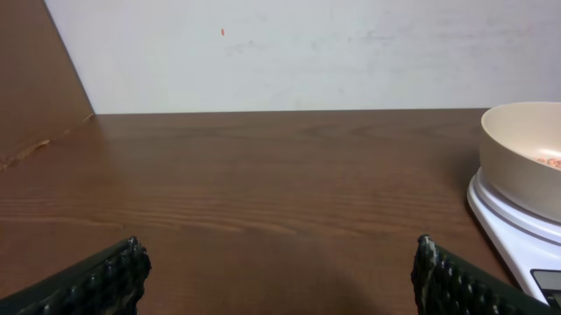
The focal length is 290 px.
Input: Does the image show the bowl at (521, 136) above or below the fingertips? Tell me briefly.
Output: In the image, the bowl at (521, 136) is above the fingertips.
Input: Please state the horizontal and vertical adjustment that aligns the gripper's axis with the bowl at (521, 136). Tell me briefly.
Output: Move 28.7 centimeters right and 5.4 centimeters down.
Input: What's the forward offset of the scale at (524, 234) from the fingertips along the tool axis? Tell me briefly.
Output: Looks like 13.8 centimeters.
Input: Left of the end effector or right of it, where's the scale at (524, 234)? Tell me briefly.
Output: The answer is right.
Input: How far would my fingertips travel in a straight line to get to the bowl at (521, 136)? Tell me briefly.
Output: 38.1 centimeters.
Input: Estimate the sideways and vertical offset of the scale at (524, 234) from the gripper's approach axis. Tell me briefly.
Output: The gripper should go 23.1 centimeters right and 11.1 centimeters down.
